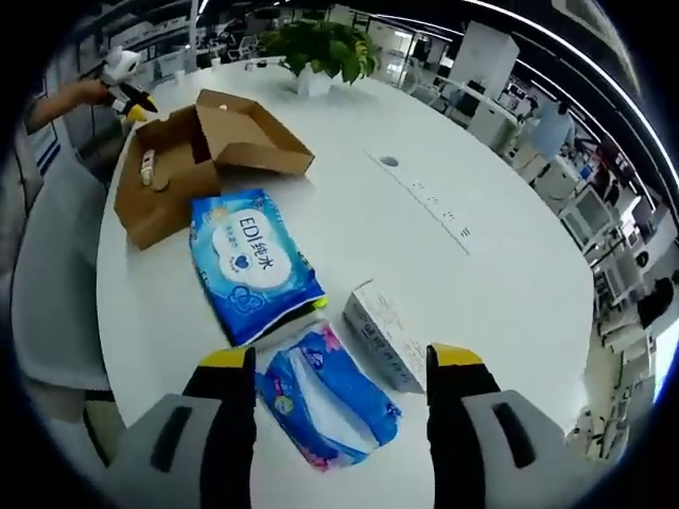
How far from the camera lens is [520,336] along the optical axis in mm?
255

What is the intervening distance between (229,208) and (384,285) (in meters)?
0.217

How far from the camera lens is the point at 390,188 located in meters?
0.385

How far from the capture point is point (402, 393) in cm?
20.0

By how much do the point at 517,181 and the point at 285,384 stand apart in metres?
0.842

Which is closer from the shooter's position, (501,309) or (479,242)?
(501,309)

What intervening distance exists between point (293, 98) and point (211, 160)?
534 millimetres

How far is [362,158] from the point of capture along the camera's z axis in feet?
1.397

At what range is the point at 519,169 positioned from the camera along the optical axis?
177.5 centimetres

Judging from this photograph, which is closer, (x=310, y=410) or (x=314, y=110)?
(x=310, y=410)

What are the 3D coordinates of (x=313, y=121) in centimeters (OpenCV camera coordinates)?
(-6.9, -32.7, 49.7)

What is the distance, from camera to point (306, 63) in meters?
0.468

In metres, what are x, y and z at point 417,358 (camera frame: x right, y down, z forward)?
(0.065, 0.092, 0.166)

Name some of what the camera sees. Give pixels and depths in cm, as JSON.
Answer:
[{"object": "small white carton", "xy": [387, 334], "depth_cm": 17.6}, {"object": "blue wet-wipe pack", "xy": [255, 265], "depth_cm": 21.5}, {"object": "box", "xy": [170, 202], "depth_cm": 22.2}, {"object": "soft blue-and-pink tissue pack", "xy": [329, 408], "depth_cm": 13.8}]

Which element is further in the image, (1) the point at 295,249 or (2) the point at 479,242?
(2) the point at 479,242

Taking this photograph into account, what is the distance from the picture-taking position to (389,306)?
192mm

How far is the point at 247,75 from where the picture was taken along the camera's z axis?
780 mm

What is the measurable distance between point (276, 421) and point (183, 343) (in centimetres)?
13.3
